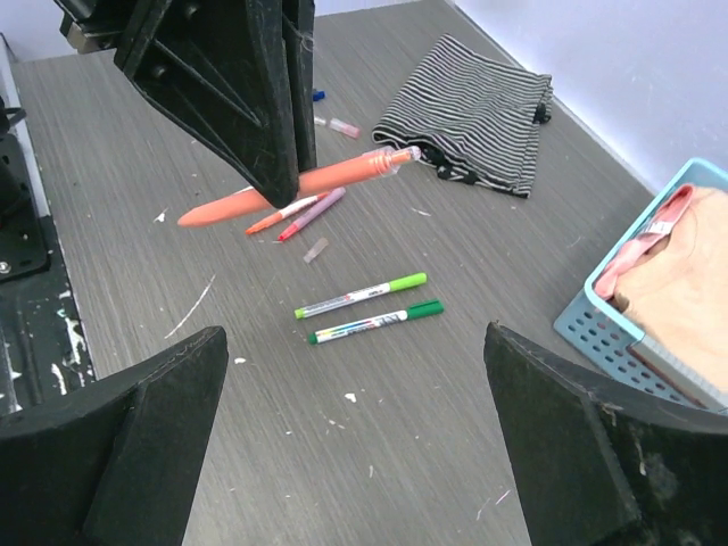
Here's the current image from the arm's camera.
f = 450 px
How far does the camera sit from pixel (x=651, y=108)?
~23.6 inches.
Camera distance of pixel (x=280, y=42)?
~6.4 inches.
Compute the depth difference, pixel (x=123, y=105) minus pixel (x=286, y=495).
~8.1 inches.
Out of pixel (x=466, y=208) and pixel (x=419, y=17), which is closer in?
Pixel (x=466, y=208).
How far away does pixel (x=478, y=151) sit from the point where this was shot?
~23.1 inches.
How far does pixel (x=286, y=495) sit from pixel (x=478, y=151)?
~18.3 inches.
